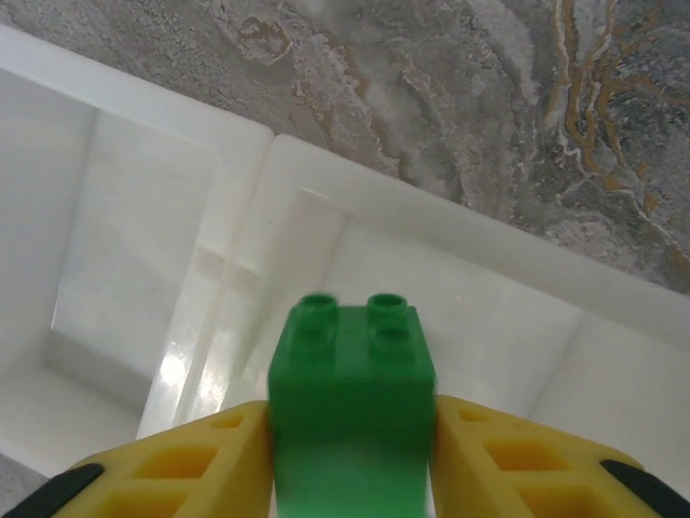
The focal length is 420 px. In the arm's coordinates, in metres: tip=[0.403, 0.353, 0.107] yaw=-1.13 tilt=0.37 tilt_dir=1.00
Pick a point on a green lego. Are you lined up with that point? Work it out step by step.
Green lego: pixel (353, 377)
Where the gripper would land: (351, 418)
Gap right in the image ≈ 0.004 m
Gap up in the image ≈ 0.015 m
Image right, in the arm's axes = (cos(yaw), sin(yaw)) = (cos(-1.13), sin(-1.13)) = (0.427, -0.904)
Image up, in the arm's axes = (-sin(yaw), cos(yaw)) = (0.904, 0.427)
Move = gap right · image right + gap up · image up = 0.004 · (0.427, -0.904) + 0.015 · (0.904, 0.427) = (0.015, 0.003) m
New position = tip + move = (0.403, 0.353) + (0.015, 0.003) = (0.418, 0.356) m
Length of the move = √(0.015² + 0.003²) = 0.015 m
Lined up (within 0.02 m)? 0.015 < 0.02, so yes
